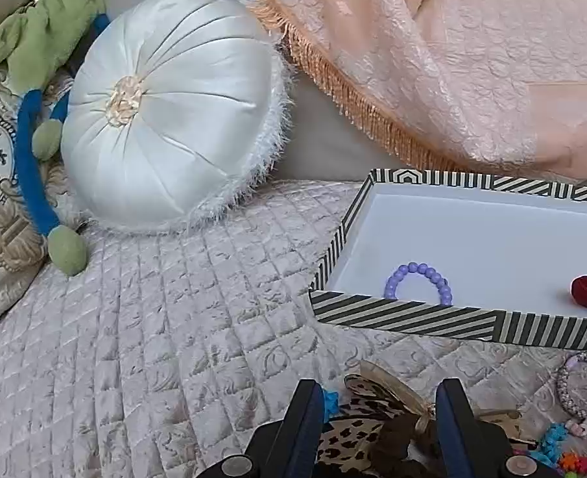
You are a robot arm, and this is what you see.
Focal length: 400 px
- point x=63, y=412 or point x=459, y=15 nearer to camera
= point x=63, y=412
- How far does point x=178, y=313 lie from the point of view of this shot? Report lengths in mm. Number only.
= 386
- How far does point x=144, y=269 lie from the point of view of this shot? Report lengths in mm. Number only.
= 470
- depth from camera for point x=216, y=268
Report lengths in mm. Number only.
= 439
